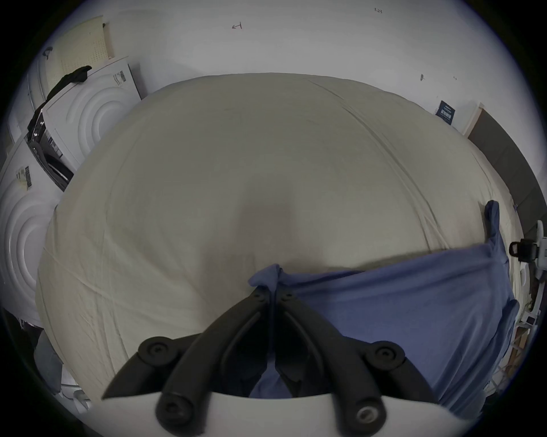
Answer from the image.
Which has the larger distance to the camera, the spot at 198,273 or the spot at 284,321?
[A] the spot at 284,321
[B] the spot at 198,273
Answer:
[B]
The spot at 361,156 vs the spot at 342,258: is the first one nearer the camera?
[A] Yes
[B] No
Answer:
[B]
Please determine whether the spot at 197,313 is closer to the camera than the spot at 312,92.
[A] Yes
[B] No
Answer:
[A]
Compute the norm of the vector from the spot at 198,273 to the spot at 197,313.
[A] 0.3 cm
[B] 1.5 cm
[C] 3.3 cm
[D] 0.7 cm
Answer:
[C]
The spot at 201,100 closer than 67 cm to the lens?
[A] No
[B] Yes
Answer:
[B]
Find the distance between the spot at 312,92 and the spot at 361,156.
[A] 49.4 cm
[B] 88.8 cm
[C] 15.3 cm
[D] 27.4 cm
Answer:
[D]
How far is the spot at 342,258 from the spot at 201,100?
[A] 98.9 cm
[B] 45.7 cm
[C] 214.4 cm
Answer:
[B]
